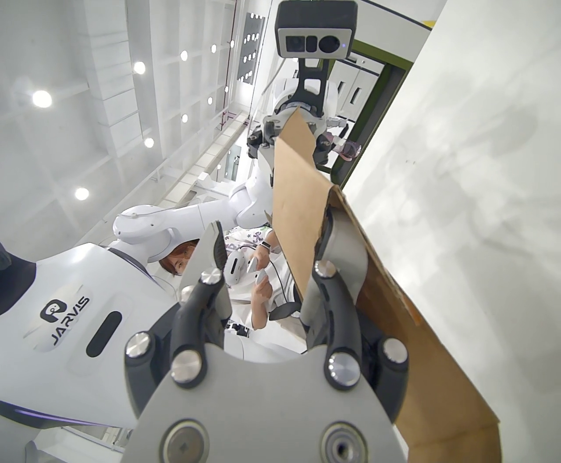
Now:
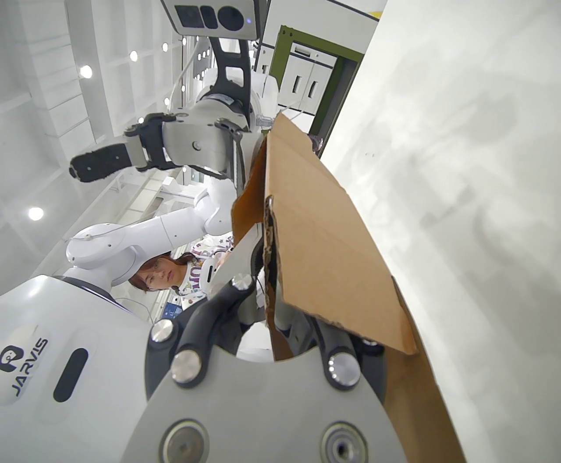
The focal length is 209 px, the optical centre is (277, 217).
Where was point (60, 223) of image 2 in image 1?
[102, 204]
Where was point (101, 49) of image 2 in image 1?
[155, 48]
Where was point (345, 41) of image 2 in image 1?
[394, 49]
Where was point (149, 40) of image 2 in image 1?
[199, 41]
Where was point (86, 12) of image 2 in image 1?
[144, 12]
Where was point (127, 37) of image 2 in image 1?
[179, 37]
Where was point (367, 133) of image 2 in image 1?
[408, 140]
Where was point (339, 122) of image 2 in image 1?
[380, 129]
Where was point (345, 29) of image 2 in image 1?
[393, 37]
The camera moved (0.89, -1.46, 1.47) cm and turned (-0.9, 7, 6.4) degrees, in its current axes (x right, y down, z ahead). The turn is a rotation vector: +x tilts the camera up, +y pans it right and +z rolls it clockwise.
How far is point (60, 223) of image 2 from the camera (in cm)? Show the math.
Match in image 1: (102, 204)
Lens distortion: too large to triangulate
Estimated depth ≈ 352.6 cm
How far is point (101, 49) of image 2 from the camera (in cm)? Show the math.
Match in image 1: (155, 48)
Lens distortion: too large to triangulate
Estimated depth ≈ 341.0 cm
